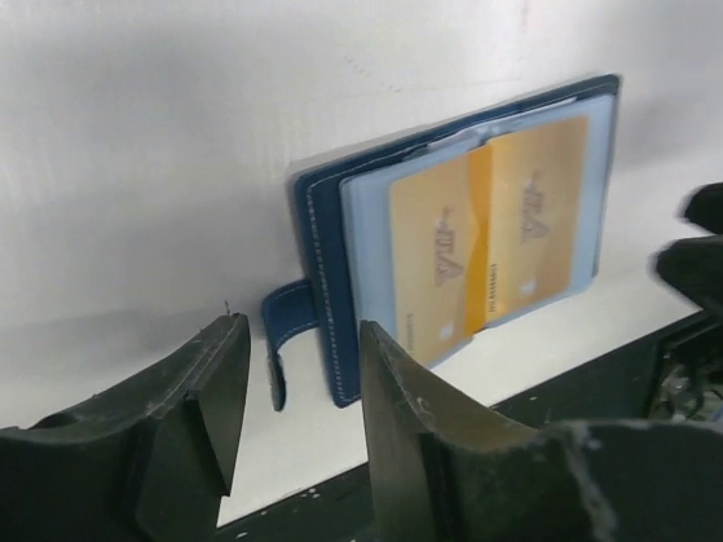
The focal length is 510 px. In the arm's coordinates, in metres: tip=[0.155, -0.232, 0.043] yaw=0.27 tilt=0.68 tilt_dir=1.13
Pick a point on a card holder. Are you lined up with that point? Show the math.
Card holder: at (314, 302)
Going straight down, the gripper lands at: (258, 280)
Error right in the image ~ 0.020 m
Error up in the image ~ -0.011 m
Image right, in the arm's axes = (cos(yaw), sin(yaw)) = (cos(0.27), sin(0.27)) = (0.964, 0.267)
Image up, in the arm's axes = (-sin(yaw), cos(yaw)) = (-0.267, 0.964)
Move = error right * image right + error up * image up = 0.020 * (0.964, 0.267) + (-0.011) * (-0.267, 0.964) = (0.022, -0.005) m
Goal = tip + move = (0.155, -0.232) + (0.022, -0.005) = (0.177, -0.237) m
Distance to move = sqrt(0.022**2 + (-0.005)**2) = 0.023 m
Lined up (within 0.02 m)? 0.023 >= 0.02, so no
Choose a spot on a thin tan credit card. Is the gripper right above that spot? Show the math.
Thin tan credit card: at (432, 220)
Going straight down, the gripper lands at: (258, 280)
Error right in the image ~ 0.066 m
Error up in the image ~ 0.016 m
Image right, in the arm's axes = (cos(yaw), sin(yaw)) = (cos(0.27), sin(0.27)) = (0.964, 0.267)
Image up, in the arm's axes = (-sin(yaw), cos(yaw)) = (-0.267, 0.964)
Move = error right * image right + error up * image up = 0.066 * (0.964, 0.267) + 0.016 * (-0.267, 0.964) = (0.059, 0.033) m
Goal = tip + move = (0.155, -0.232) + (0.059, 0.033) = (0.214, -0.199) m
Distance to move = sqrt(0.059**2 + 0.033**2) = 0.068 m
Lined up (within 0.02 m)? 0.068 >= 0.02, so no
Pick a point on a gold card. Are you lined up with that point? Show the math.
Gold card: at (536, 162)
Going straight down, the gripper lands at: (258, 280)
Error right in the image ~ 0.120 m
Error up in the image ~ 0.033 m
Image right, in the arm's axes = (cos(yaw), sin(yaw)) = (cos(0.27), sin(0.27)) = (0.964, 0.267)
Image up, in the arm's axes = (-sin(yaw), cos(yaw)) = (-0.267, 0.964)
Move = error right * image right + error up * image up = 0.120 * (0.964, 0.267) + 0.033 * (-0.267, 0.964) = (0.107, 0.064) m
Goal = tip + move = (0.155, -0.232) + (0.107, 0.064) = (0.262, -0.168) m
Distance to move = sqrt(0.107**2 + 0.064**2) = 0.125 m
Lined up (within 0.02 m)? 0.125 >= 0.02, so no
